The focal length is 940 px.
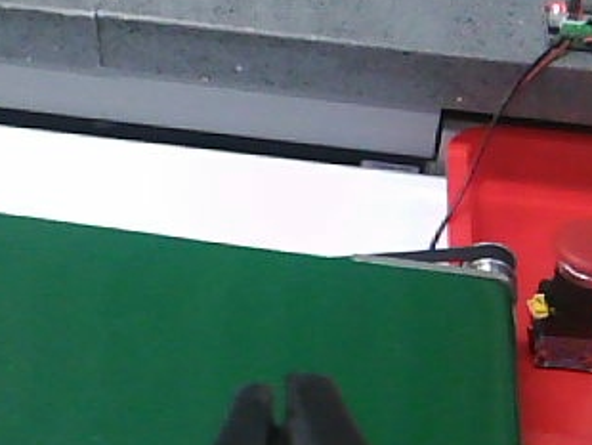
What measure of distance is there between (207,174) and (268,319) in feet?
0.707

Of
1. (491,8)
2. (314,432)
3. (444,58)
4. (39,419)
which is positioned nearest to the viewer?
(314,432)

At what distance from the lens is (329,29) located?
22.66 inches

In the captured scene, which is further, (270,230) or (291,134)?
(291,134)

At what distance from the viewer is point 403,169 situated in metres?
0.633

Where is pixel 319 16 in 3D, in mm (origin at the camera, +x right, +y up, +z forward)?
(15, 130, 588)

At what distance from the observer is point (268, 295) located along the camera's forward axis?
1.403 ft

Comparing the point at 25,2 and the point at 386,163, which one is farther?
the point at 386,163

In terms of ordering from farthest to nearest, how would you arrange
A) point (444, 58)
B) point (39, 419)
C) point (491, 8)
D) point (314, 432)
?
point (491, 8) → point (444, 58) → point (39, 419) → point (314, 432)

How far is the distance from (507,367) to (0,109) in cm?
40.3

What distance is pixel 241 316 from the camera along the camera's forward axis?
1.367 ft

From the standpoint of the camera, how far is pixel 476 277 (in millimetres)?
444

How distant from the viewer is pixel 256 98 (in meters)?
0.608

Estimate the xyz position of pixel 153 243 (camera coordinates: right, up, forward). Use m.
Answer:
(-0.068, -0.010, 0.448)

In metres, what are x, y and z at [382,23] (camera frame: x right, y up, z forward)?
(0.054, 0.124, 0.583)

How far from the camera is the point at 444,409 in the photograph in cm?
38.4

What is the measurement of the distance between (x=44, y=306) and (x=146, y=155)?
8.93 inches

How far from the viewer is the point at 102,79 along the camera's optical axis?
0.611 meters

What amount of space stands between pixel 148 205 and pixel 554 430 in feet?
0.897

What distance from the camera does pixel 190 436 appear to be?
0.368 meters

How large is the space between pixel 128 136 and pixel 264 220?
12.9 cm

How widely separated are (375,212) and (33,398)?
275mm

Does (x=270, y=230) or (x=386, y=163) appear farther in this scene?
(x=386, y=163)
